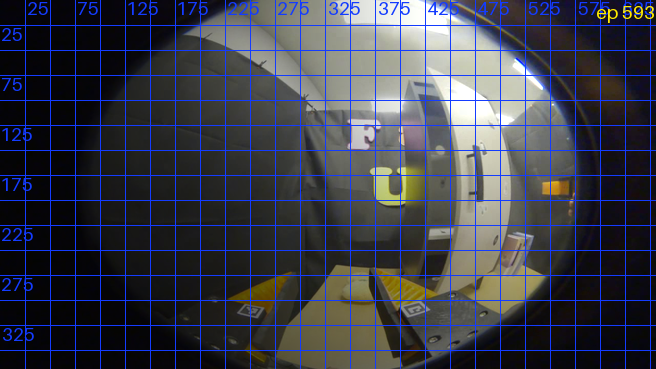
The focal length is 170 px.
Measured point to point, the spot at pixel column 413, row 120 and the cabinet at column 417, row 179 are 31.2 centimetres apart.
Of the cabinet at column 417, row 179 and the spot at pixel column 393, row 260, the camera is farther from the spot at pixel column 393, row 260.
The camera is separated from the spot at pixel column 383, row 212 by 116.3 centimetres.
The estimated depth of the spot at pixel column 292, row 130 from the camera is 117.4 centimetres.
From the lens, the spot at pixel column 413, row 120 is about 62.2 centimetres away.
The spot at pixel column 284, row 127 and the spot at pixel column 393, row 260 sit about 140.4 centimetres from each other.
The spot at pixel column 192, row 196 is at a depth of 46.8 centimetres.
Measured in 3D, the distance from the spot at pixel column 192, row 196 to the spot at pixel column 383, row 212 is 117.8 centimetres.
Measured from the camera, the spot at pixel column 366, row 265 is 111.1 centimetres away.
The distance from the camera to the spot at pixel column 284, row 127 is 107.8 centimetres.
